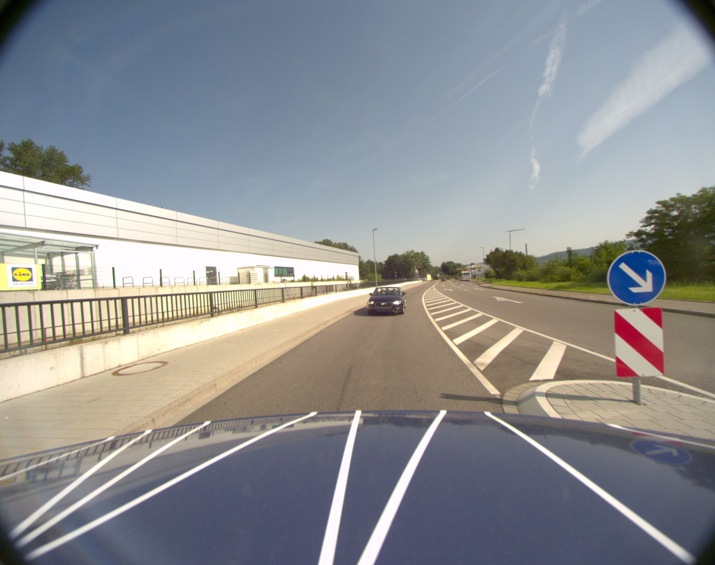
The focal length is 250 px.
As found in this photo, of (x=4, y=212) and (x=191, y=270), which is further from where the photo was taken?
(x=191, y=270)

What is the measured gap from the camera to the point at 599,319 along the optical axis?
933cm

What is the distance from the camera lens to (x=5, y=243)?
38.8ft

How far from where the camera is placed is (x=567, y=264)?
110ft

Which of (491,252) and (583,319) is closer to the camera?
(583,319)

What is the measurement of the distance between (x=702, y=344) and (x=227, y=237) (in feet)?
103

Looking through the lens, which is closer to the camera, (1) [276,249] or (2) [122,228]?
(2) [122,228]

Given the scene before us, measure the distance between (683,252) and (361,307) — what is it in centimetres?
2371

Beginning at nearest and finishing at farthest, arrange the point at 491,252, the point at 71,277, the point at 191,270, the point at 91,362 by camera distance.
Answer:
1. the point at 91,362
2. the point at 71,277
3. the point at 191,270
4. the point at 491,252

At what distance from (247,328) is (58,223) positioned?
17.1 metres

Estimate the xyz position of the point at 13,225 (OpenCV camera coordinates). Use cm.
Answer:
(-1941, -334, 1410)

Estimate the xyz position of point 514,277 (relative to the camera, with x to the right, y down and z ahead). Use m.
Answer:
(26.97, -1.43, 43.48)

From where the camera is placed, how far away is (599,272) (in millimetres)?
23853

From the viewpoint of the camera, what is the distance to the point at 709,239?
17336mm

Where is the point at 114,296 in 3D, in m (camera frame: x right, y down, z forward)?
(-12.42, 0.56, 12.76)

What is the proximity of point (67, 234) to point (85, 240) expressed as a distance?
88 cm

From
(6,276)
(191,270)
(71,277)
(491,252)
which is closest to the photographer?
(6,276)

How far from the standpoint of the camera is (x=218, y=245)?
26.3 m

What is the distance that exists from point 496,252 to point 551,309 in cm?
5430

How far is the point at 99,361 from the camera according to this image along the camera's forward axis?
4.56 metres

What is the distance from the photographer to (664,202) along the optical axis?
18.7m

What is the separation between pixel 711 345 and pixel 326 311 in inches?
513

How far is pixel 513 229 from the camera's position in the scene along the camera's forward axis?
5171cm
